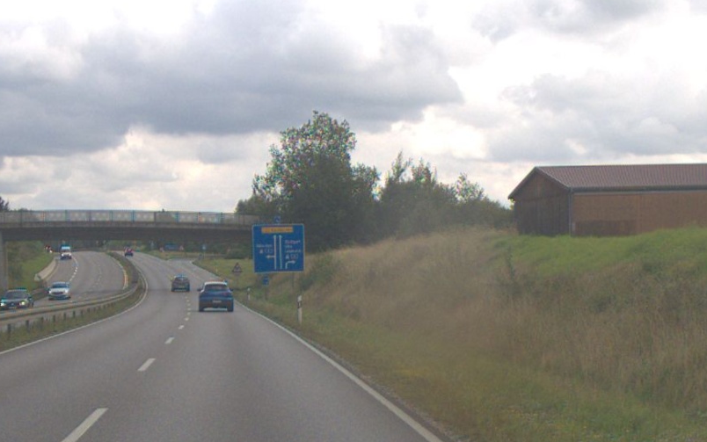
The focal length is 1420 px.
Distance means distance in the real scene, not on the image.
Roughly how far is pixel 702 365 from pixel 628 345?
3546 mm

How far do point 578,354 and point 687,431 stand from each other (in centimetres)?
848

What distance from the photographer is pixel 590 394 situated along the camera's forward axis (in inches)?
814

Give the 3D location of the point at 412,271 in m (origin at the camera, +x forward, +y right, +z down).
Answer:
(62.06, 2.58, 2.13)

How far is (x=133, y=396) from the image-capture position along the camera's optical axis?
19.1m

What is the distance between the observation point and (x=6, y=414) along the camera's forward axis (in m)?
16.8

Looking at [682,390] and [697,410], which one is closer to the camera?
[697,410]

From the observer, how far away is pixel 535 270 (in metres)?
39.3

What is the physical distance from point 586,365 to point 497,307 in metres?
13.6

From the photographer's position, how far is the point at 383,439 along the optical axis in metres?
14.0

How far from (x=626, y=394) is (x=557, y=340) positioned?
8129 millimetres

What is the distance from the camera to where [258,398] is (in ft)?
62.8

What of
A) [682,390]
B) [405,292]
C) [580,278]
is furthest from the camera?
[405,292]

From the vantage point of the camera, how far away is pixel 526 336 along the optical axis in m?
30.2

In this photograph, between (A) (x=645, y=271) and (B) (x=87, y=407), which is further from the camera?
(A) (x=645, y=271)

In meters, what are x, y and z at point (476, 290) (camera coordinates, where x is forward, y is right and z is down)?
(43.58, 3.75, 2.03)

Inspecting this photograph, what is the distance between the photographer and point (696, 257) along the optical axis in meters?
27.4

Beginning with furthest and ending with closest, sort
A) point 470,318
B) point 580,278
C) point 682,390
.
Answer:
point 470,318 → point 580,278 → point 682,390

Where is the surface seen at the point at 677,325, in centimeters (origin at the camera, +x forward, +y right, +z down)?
(2308, 521, 161)

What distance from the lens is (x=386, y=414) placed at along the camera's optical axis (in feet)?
54.8

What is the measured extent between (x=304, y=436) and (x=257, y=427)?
89 cm

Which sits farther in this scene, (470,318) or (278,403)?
(470,318)

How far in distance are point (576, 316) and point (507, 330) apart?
1.62 m
